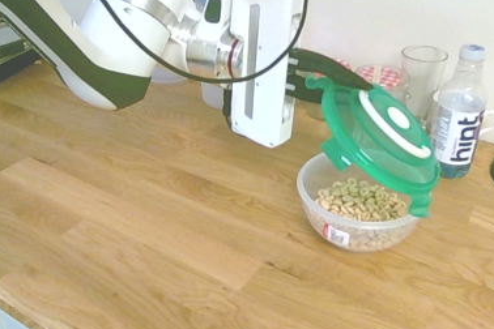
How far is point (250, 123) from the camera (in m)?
0.639
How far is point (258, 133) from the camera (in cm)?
63.8
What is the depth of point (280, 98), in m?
0.606
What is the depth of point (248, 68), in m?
0.615
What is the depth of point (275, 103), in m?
0.609
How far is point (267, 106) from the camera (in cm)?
61.6
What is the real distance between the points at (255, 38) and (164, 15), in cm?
10.7
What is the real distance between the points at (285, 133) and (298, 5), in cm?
16.1
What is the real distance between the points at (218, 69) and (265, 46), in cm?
6.7
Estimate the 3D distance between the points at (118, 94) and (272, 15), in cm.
19.1
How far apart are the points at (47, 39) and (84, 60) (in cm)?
4.9
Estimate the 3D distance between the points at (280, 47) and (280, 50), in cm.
0.3
